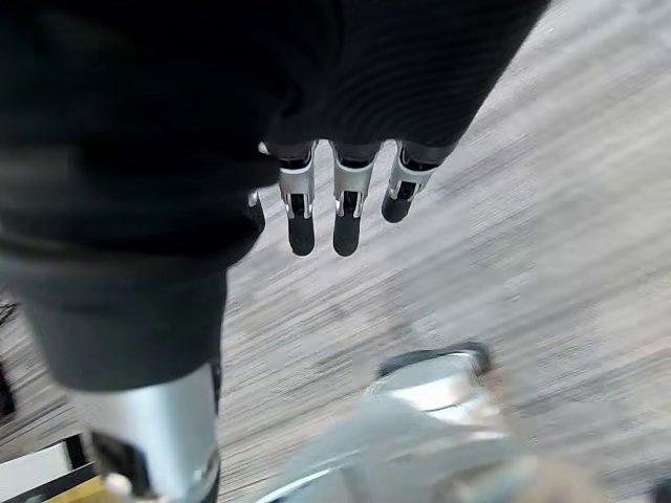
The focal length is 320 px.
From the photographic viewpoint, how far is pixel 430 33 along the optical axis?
4.9 cm

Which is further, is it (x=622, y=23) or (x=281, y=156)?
(x=622, y=23)

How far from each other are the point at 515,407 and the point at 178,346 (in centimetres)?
54.8

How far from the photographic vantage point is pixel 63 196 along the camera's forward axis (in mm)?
42

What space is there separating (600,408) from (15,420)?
1.38m

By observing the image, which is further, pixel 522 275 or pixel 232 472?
pixel 232 472

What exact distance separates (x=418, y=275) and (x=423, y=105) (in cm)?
48.5

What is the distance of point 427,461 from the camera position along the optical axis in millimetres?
259

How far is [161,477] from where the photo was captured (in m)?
0.06

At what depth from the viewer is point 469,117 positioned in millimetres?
74

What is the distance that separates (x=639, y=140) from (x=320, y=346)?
0.58m

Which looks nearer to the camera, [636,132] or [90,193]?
[90,193]

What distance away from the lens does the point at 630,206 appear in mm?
435

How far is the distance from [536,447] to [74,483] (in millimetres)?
722

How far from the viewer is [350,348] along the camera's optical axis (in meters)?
0.56

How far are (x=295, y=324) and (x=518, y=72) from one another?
564mm

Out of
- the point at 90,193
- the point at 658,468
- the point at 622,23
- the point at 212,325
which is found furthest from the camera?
the point at 622,23

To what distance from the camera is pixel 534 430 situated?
0.46 metres

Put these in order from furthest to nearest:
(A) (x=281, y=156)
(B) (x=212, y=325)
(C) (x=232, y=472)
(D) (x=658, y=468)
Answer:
1. (C) (x=232, y=472)
2. (D) (x=658, y=468)
3. (A) (x=281, y=156)
4. (B) (x=212, y=325)

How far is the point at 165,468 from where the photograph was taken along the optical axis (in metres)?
0.06

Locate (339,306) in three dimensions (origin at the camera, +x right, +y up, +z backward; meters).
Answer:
(0.023, -0.076, -0.576)

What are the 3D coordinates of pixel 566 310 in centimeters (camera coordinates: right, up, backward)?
(34.5, -6.6, -45.4)

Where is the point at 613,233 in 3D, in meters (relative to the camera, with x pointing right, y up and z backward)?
(0.403, 0.045, -0.440)
